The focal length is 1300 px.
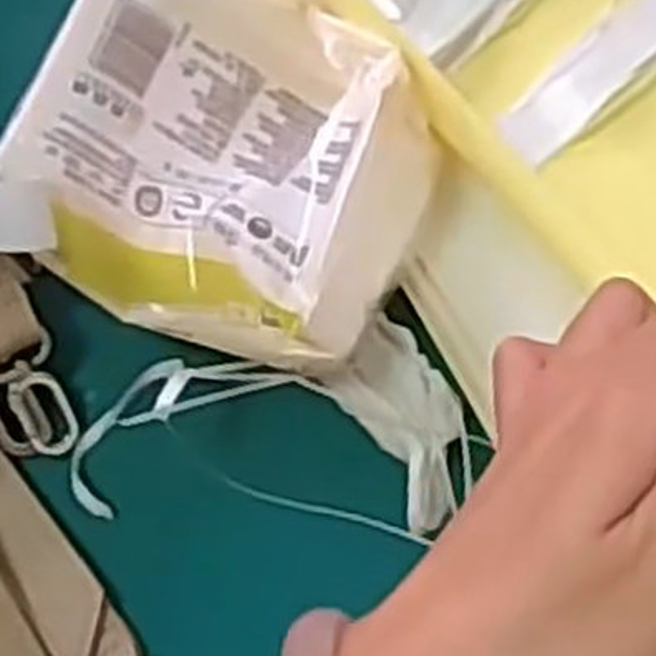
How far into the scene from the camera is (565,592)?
23.8 cm

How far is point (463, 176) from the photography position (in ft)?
1.498

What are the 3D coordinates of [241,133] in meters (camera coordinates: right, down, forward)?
(-0.027, -0.062, 0.437)

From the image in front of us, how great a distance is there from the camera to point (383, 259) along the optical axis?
427mm

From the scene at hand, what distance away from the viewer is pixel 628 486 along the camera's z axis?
0.242 meters

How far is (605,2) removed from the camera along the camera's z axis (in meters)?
0.473

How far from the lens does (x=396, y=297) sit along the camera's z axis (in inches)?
17.40

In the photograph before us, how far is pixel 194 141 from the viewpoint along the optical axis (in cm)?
43.5

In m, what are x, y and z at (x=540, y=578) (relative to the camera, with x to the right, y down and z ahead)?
(0.040, 0.047, 0.240)

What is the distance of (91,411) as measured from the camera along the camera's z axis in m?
0.447

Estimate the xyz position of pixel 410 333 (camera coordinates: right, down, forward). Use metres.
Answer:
(0.028, 0.002, 0.441)

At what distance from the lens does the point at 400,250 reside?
17.15 inches
